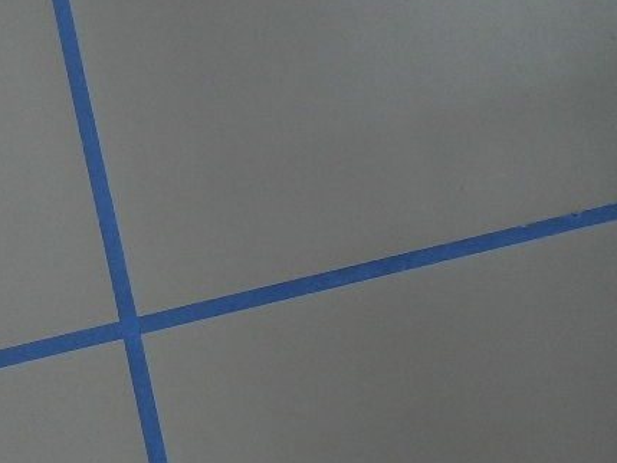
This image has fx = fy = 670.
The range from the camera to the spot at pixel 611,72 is 41.9 cm.
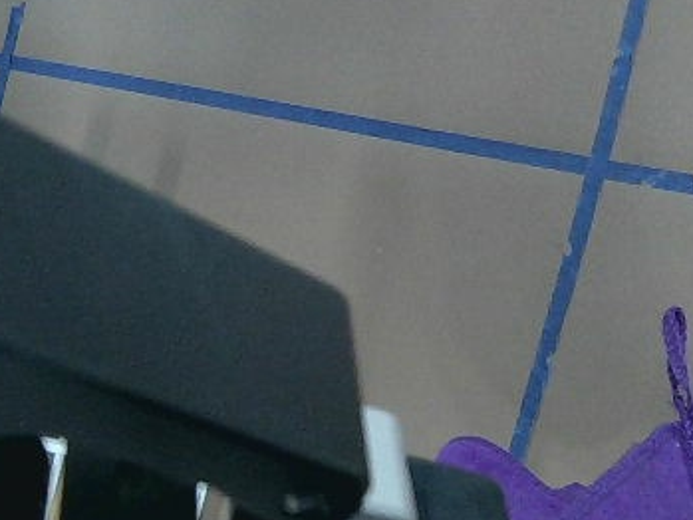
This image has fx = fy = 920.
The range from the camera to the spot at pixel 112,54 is 60.5 cm.
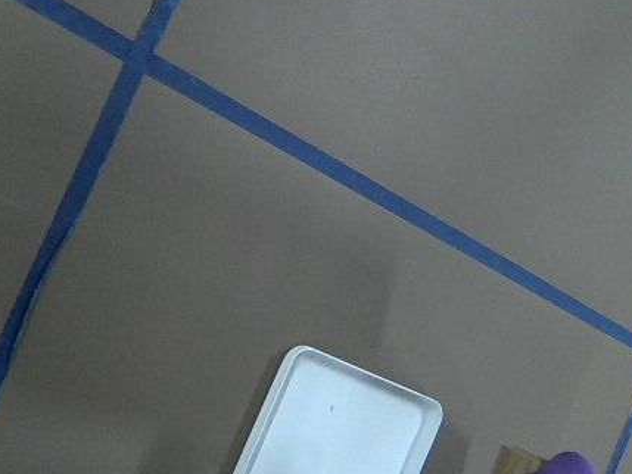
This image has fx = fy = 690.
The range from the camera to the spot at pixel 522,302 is 42.6 cm.
